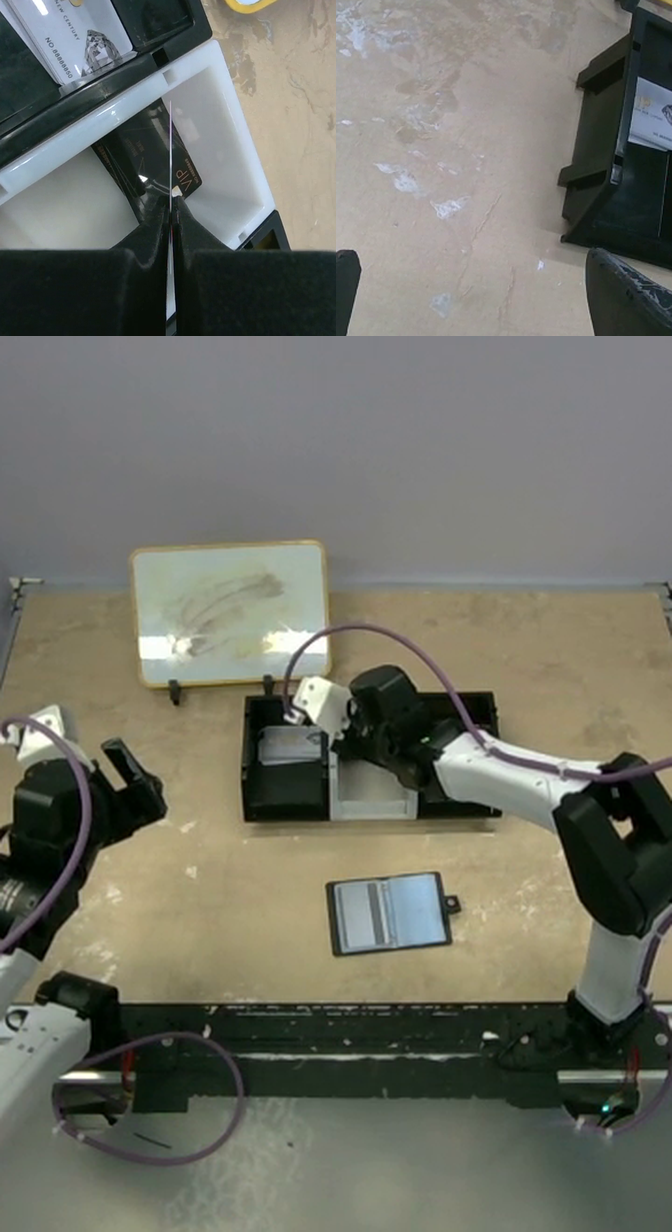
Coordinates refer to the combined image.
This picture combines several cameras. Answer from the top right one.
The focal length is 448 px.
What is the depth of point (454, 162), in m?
0.342
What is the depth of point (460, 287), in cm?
33.0
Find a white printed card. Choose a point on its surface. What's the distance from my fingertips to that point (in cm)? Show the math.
Where the fingertips would meet: pixel (470, 259), depth ≈ 14.8 cm
White printed card: pixel (654, 113), depth ≈ 40.7 cm
Ahead = object depth - fingertip depth = 40.7 - 14.8 = 25.9 cm
Right of the fingertips ≈ 15.4 cm
Down from the fingertips ≈ -8.9 cm
Total distance = √(ahead² + right² + down²) = √(25.9² + 15.4² + (-8.9)²) = 31.4 cm
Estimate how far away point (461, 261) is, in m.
0.333
